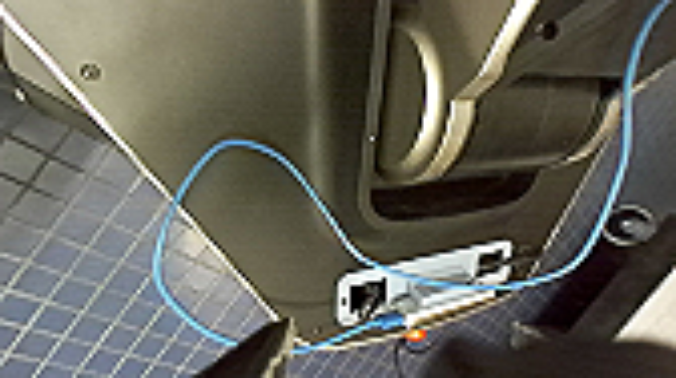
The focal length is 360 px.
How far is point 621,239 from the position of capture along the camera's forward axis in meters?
1.123

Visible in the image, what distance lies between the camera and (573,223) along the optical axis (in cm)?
111.1

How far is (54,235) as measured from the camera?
0.514m

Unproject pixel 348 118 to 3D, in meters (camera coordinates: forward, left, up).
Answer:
(0.268, -0.011, 0.060)

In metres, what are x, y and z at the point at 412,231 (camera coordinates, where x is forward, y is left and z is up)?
(0.315, -0.069, -0.028)

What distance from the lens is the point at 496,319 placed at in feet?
3.688

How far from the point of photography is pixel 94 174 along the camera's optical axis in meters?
0.506

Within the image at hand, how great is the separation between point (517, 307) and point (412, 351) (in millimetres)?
409

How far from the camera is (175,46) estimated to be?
226 millimetres

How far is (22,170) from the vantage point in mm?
470

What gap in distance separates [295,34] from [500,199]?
0.252 metres

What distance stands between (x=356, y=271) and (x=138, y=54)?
239 millimetres

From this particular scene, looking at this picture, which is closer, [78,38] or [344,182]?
[78,38]

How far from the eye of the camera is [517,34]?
0.598ft

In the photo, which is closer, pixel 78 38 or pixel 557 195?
pixel 78 38

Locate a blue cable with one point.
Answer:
[179,199]

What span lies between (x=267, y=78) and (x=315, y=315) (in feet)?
0.680

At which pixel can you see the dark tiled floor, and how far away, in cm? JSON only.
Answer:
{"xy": [70, 251], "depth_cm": 53.1}

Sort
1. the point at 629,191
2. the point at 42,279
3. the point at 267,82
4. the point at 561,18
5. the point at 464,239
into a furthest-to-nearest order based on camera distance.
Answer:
the point at 629,191
the point at 42,279
the point at 464,239
the point at 267,82
the point at 561,18
